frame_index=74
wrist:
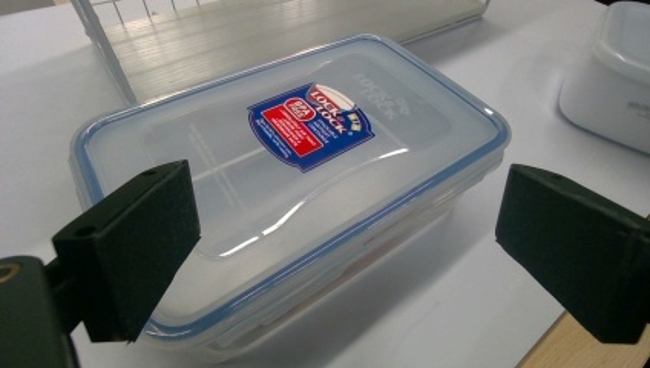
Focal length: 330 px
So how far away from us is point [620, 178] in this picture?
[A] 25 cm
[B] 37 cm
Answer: [A] 25 cm
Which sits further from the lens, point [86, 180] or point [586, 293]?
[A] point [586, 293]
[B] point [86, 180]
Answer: [B] point [86, 180]
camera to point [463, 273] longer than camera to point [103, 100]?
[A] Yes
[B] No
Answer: [B] No
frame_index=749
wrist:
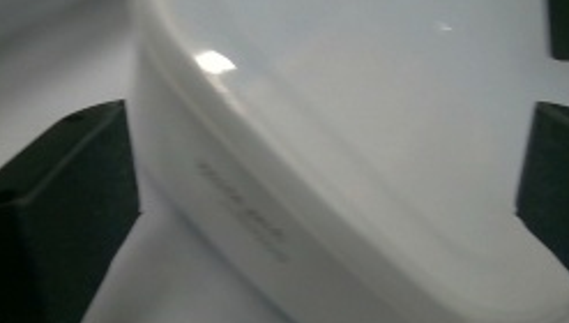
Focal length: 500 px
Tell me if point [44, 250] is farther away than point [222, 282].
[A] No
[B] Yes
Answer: [A] No
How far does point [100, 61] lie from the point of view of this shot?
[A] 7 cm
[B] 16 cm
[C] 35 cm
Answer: [B] 16 cm
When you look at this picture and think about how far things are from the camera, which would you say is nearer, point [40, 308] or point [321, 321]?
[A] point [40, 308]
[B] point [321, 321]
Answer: [A] point [40, 308]
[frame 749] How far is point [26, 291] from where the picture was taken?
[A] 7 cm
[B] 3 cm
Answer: [A] 7 cm
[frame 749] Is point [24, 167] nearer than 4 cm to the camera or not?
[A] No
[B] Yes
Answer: [A] No
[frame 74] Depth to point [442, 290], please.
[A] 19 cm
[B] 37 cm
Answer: [A] 19 cm
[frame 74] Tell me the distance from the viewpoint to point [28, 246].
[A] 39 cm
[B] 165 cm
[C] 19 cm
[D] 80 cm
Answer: [C] 19 cm
